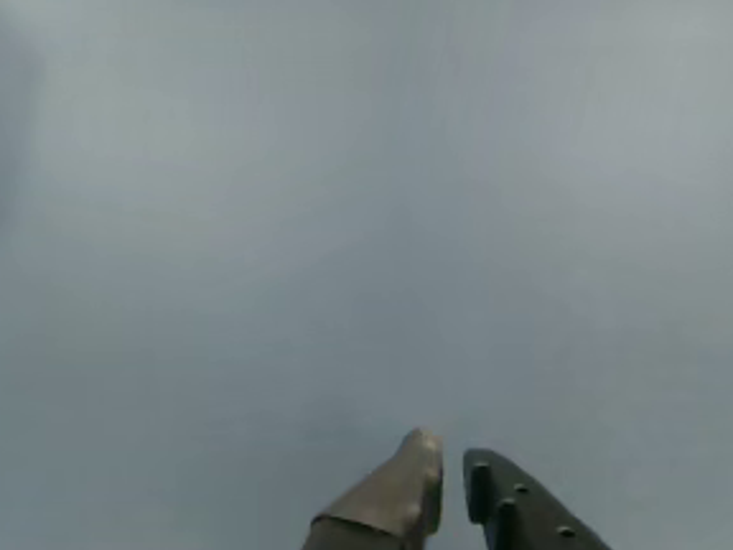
Q: What's the straight distance from the surface at (26, 44) over to the surface at (24, 296)?
A: The surface at (26, 44) and the surface at (24, 296) are 9.7cm apart.
Q: Between the surface at (693, 507) and the surface at (24, 296), how much farther out is the latter?
A: Compared with the surface at (693, 507), the surface at (24, 296) is farther from the lens by 2.7cm.
Q: Which of the surface at (3, 3) and the surface at (701, 474) is at the front, depth-wise?
A: Between the surface at (701, 474) and the surface at (3, 3), the nearer to the camera turns out to be the surface at (701, 474).
